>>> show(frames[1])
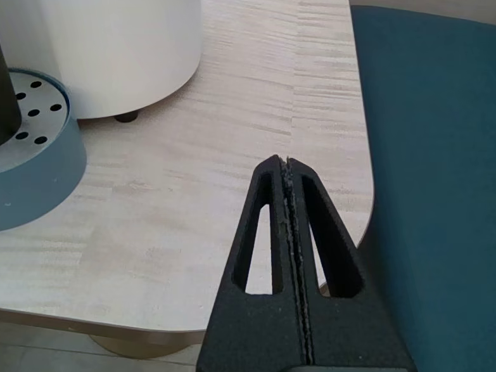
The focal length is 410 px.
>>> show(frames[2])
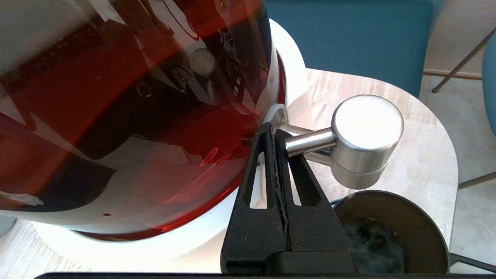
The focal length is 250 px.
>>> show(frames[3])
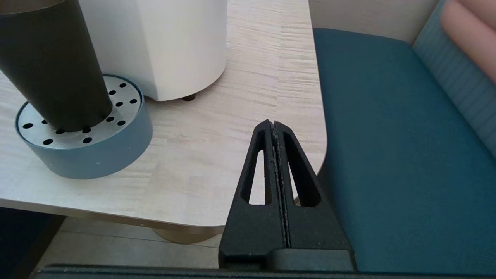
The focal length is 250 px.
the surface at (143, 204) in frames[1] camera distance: 29 centimeters
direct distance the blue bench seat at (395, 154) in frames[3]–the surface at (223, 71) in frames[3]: 59 centimeters
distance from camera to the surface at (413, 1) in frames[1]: 125 centimeters
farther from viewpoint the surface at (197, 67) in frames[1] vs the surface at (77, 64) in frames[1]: The surface at (197, 67) in frames[1]
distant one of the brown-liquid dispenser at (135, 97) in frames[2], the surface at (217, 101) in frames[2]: The surface at (217, 101) in frames[2]
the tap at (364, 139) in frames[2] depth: 9 centimeters
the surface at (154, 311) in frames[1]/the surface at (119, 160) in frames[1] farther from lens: The surface at (119, 160) in frames[1]
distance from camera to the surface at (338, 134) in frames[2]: 9 centimeters
